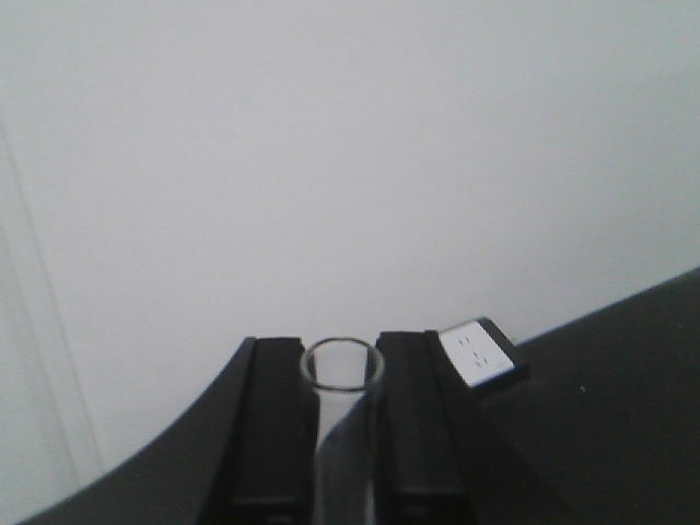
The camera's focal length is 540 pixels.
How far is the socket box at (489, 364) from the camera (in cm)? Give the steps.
True size ≈ 10.7 cm
Endpoints: (463, 324), (504, 387)
Size in the image = √((504 − 463)² + (387 − 324)²) = 75 px
Depth = focal length × true size / size in the image = 540 × 10.7 / 75 = 77.0 cm
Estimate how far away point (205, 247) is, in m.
0.637
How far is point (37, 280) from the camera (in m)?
0.559
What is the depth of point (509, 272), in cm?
86.6
